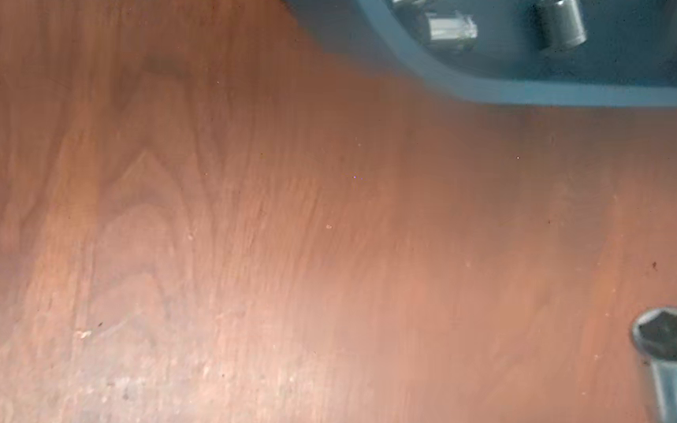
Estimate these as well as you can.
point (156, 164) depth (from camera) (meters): 0.16
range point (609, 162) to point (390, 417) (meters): 0.15
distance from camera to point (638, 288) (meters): 0.29
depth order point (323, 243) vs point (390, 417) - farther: point (390, 417)
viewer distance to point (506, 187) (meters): 0.24
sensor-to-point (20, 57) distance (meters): 0.14
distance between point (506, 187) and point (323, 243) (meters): 0.09
